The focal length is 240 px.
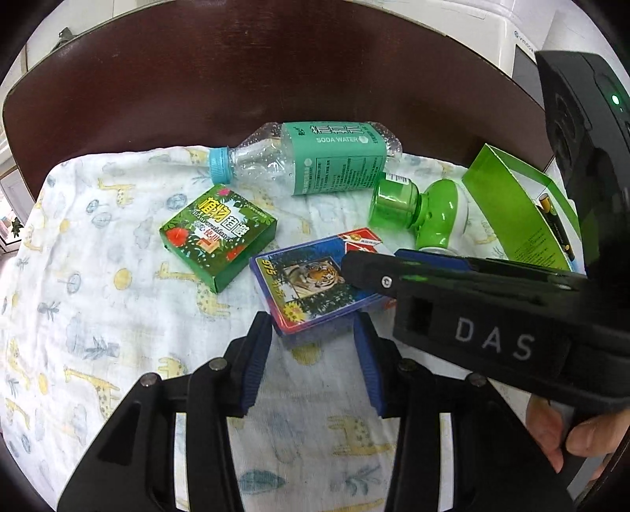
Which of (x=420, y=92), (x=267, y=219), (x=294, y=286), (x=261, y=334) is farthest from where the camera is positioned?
(x=420, y=92)

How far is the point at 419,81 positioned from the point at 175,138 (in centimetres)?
23.2

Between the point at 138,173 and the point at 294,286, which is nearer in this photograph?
the point at 294,286

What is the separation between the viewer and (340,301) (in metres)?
0.122

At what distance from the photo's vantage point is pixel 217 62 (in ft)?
0.424

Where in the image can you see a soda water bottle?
[339, 158]

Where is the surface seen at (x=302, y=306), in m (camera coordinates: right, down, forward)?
(-0.007, 0.024, 0.118)

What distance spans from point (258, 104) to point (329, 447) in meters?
0.248

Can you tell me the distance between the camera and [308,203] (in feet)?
0.629

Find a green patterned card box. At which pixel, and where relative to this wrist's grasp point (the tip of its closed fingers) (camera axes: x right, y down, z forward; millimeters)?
(217, 236), offset (-61, -48, 10)

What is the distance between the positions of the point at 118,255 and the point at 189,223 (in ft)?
0.226

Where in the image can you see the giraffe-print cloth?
[99,295]

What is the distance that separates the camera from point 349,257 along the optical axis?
4.89 inches

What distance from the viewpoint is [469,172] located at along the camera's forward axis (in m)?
0.259

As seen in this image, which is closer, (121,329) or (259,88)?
(121,329)

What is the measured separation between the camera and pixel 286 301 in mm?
119

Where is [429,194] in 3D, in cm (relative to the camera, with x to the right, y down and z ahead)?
(8.6, -4.8, 16.4)

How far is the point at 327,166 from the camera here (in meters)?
0.163

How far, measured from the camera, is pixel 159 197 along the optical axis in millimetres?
172

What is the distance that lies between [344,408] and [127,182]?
259 mm
